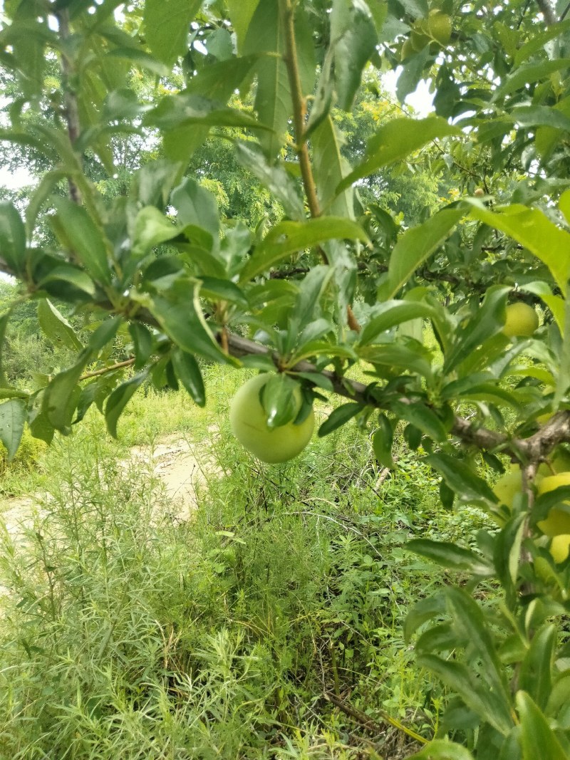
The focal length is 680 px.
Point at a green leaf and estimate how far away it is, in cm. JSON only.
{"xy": [299, 241], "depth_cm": 35.3}
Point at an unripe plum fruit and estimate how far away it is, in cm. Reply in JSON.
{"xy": [259, 429], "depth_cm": 44.3}
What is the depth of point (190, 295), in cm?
31.0
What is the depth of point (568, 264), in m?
0.373
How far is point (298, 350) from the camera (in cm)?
39.3
